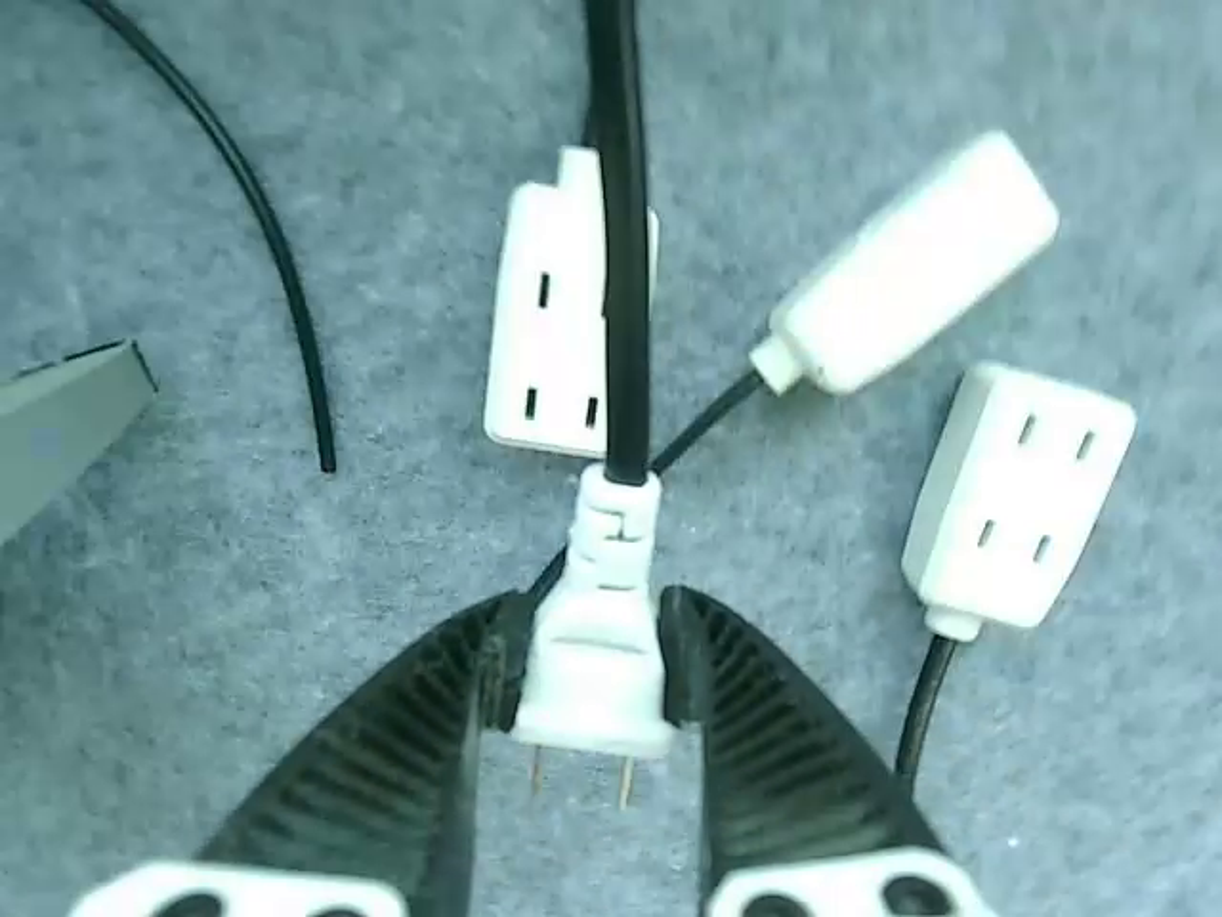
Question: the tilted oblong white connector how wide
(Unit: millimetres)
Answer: Roughly 24 millimeters.

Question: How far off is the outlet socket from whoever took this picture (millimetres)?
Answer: Roughly 162 millimeters.

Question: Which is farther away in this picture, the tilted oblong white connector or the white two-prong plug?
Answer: The tilted oblong white connector.

